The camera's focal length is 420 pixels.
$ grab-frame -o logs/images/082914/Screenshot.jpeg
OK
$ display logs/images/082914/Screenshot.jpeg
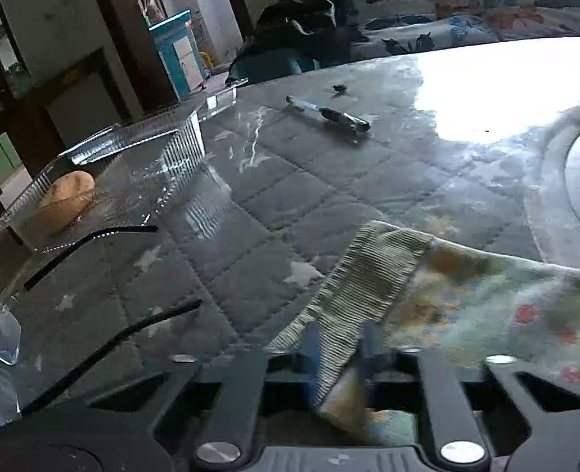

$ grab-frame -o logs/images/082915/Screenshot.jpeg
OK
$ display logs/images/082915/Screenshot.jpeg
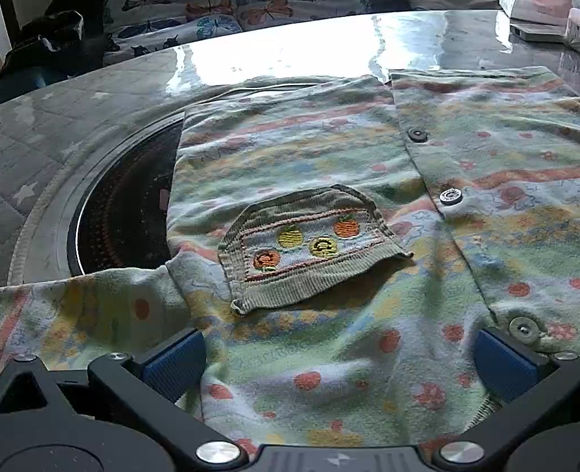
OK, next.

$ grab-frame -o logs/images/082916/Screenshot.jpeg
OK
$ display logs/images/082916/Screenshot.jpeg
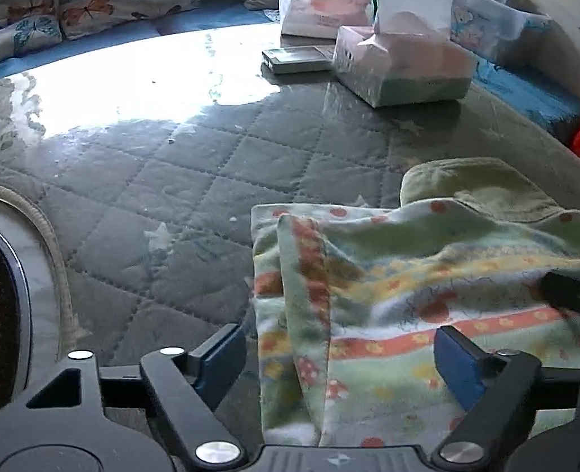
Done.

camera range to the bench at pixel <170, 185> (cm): 26.5
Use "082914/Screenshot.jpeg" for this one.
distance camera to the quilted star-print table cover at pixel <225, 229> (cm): 27.9
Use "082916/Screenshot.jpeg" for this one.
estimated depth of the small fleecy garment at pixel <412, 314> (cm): 18.7
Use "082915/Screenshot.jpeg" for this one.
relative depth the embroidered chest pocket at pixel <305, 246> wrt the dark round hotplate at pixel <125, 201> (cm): -5.7
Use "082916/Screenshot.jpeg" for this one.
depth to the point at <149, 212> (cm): 24.4
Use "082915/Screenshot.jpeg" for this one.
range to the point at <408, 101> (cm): 29.3
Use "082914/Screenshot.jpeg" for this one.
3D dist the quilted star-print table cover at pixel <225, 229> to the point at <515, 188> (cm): 18.5
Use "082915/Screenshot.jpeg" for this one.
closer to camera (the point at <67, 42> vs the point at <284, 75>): point at <284, 75>
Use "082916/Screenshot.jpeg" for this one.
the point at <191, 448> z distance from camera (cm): 6.3
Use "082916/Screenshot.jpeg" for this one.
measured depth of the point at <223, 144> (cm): 30.2
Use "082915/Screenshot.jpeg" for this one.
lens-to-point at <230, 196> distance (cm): 24.1
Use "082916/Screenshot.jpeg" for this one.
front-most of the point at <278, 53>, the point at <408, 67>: point at <408, 67>
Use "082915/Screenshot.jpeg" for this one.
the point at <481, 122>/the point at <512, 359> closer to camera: point at <512, 359>
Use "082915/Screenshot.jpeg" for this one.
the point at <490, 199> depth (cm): 20.2
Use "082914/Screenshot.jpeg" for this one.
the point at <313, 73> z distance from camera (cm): 49.8
